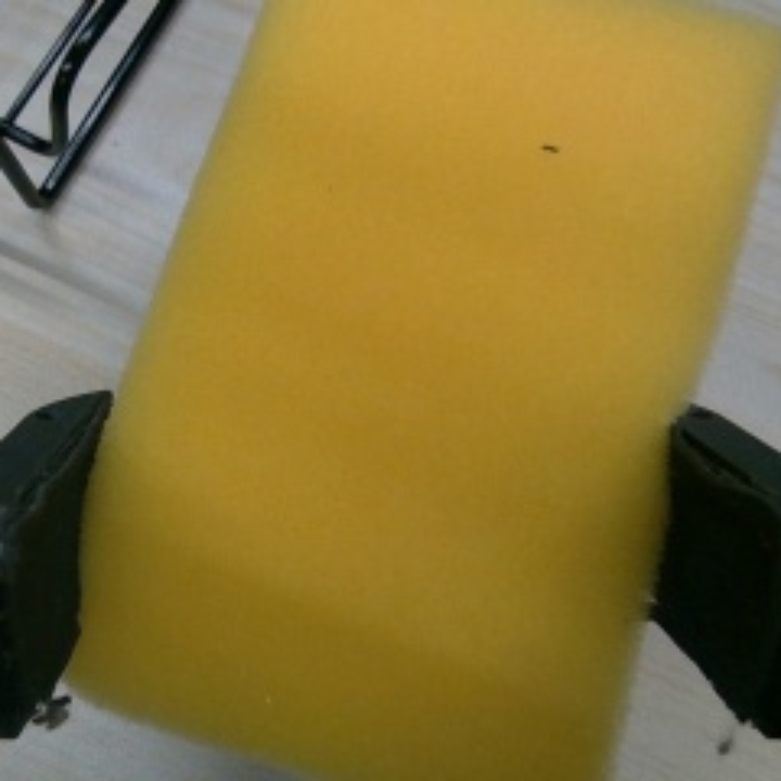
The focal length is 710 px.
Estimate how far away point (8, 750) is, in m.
0.148
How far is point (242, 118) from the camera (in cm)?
9.2
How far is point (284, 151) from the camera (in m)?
0.090
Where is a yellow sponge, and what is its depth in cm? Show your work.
Position in the image: (375, 502)
Edge pixels: (158, 299), (666, 429)
Size in pixels = √((666 - 158)² + (429 - 299)²) = 524 px
Real size ≈ 6.5 cm
Distance from the camera = focal length × real size / size in pixels = 710 × 6.5 / 524 = 8.8 cm
